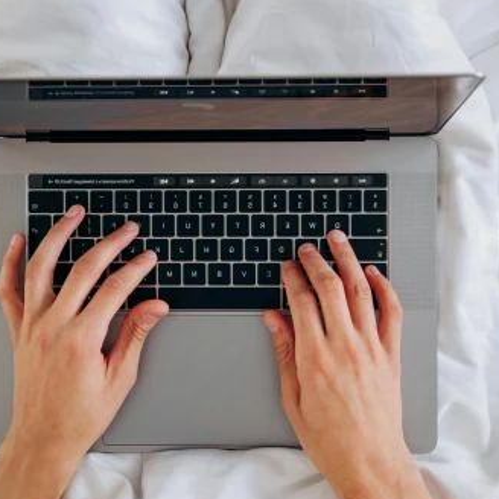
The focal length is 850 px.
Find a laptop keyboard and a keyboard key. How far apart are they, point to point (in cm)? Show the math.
Laptop keyboard: at (213, 228), depth ~ 62.4 cm
Keyboard key: at (224, 298), depth ~ 62.4 cm
Offset across the image ~ 5.2 cm
Depth offset = 62.4 - 62.4 = 0.0 cm
Total distance = sqrt(offset across the image**2 + depth offset**2) = sqrt(5.2**2 + 0.0**2) = 5.2 cm
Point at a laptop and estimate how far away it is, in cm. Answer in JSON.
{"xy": [213, 224], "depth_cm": 62.4}
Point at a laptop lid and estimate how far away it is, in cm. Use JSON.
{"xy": [198, 105], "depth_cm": 57.7}
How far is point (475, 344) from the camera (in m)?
0.656
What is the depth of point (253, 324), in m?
0.628
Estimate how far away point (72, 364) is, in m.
0.605
